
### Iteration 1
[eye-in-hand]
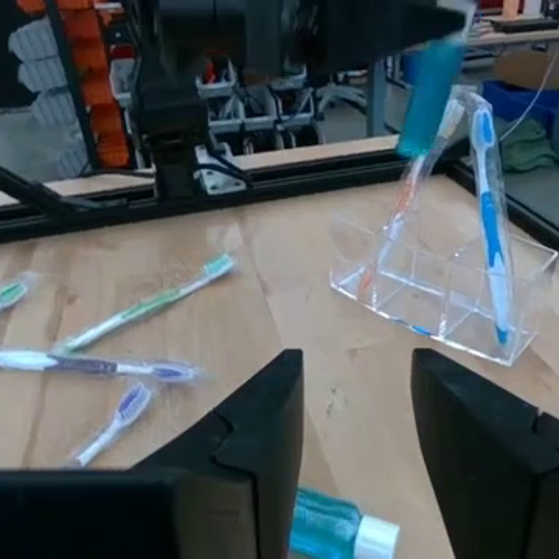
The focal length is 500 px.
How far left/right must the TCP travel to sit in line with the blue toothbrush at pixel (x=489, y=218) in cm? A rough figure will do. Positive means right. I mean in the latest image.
13

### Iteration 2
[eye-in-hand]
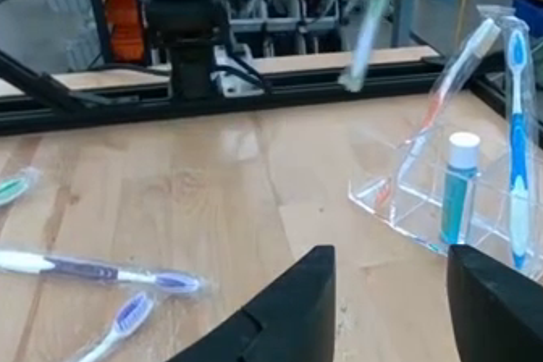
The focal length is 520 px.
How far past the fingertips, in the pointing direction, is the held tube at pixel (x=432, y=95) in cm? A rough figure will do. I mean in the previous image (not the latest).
22
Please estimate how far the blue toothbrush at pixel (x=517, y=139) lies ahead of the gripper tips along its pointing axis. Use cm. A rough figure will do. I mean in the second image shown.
29
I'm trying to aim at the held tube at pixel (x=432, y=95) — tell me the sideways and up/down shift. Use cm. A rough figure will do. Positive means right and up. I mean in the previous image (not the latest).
(6, 5)
